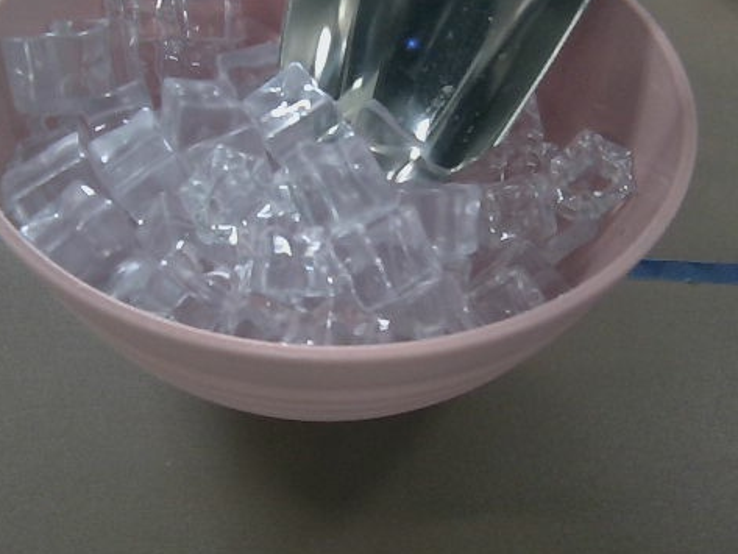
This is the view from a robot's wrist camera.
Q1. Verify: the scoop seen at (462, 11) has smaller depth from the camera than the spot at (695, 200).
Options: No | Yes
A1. Yes

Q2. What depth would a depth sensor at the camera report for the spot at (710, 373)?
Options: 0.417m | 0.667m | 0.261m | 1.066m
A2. 0.261m

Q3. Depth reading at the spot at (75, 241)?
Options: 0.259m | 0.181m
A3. 0.181m

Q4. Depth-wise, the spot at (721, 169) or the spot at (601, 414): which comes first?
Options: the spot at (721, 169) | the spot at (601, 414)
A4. the spot at (601, 414)

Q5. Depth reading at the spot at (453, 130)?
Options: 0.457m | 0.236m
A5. 0.236m

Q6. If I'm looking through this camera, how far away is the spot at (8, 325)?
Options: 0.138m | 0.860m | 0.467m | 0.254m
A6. 0.254m

